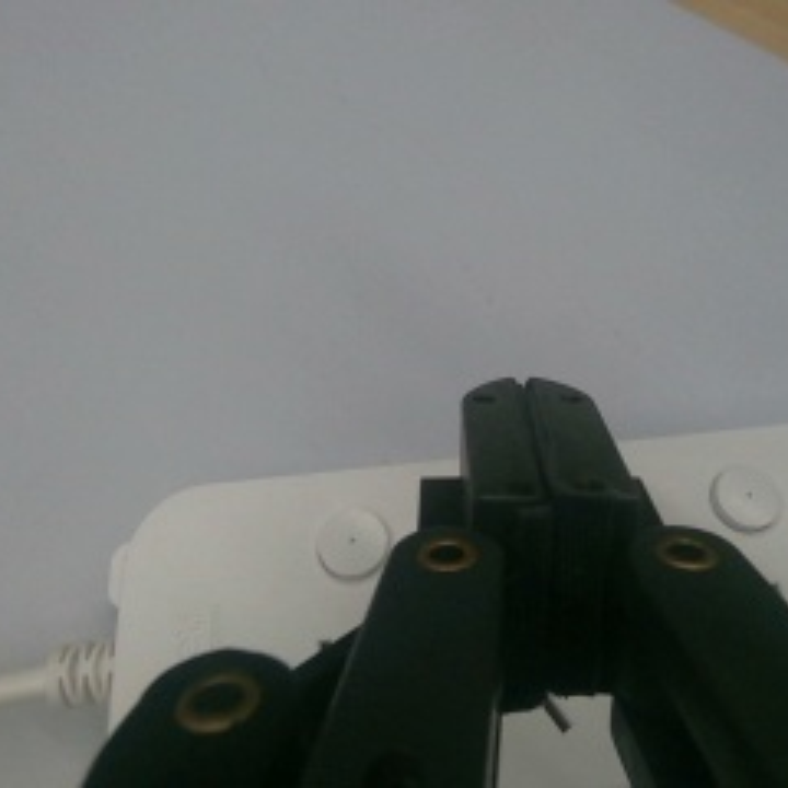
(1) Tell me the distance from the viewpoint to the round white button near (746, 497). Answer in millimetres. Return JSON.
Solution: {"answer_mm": 154}
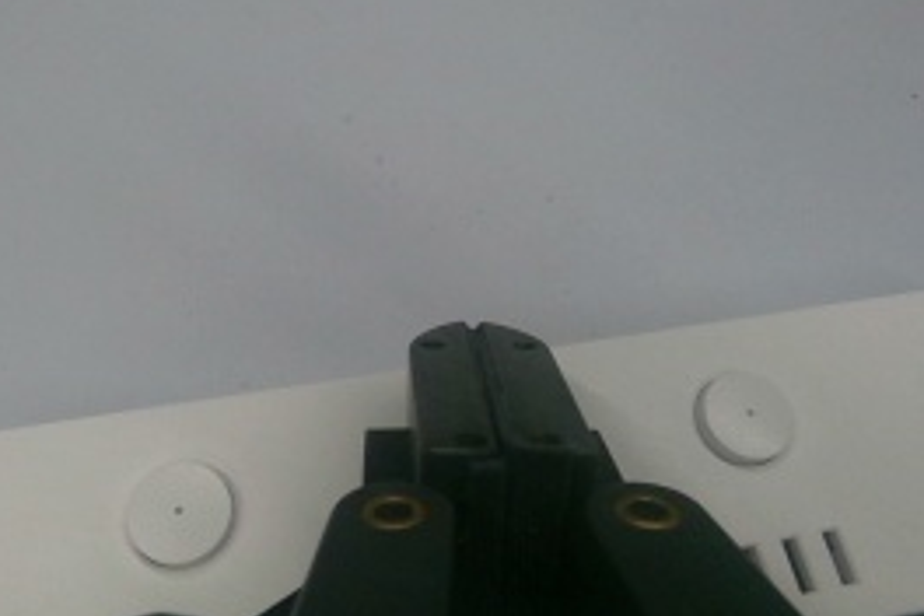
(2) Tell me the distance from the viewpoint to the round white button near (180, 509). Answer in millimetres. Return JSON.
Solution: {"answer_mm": 105}
